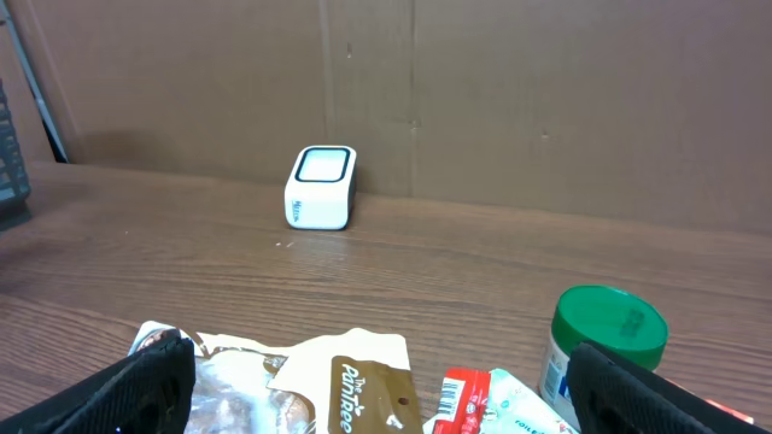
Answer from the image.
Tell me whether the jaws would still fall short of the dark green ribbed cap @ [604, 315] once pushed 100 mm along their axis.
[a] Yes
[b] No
[a] Yes
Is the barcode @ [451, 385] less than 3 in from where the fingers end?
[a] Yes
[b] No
[b] No
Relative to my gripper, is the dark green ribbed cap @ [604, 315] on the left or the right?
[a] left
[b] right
[b] right
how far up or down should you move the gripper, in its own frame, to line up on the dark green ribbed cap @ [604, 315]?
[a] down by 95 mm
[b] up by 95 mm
[a] down by 95 mm
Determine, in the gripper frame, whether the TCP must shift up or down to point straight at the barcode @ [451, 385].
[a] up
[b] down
[b] down
